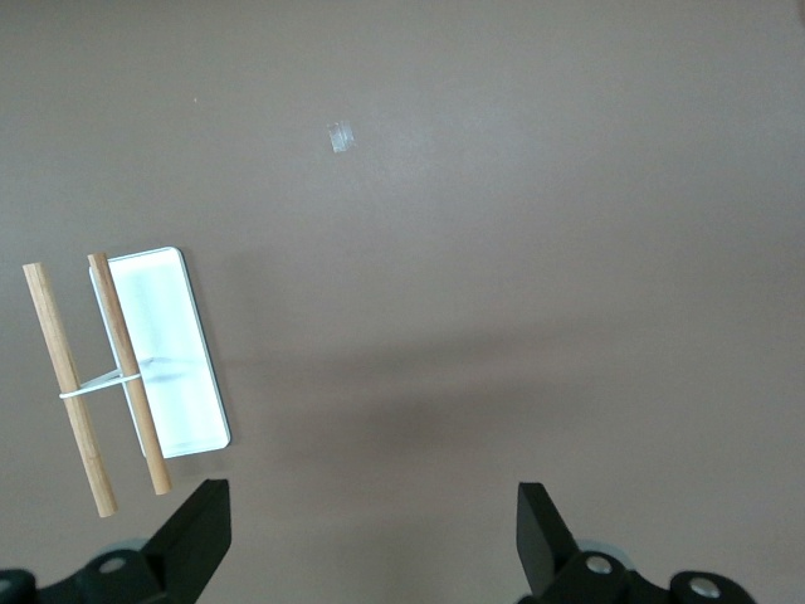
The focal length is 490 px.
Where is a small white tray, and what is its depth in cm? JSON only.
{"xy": [152, 283], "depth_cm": 55.6}
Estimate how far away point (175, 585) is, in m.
0.115
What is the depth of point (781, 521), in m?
0.573
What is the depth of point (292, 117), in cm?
52.8
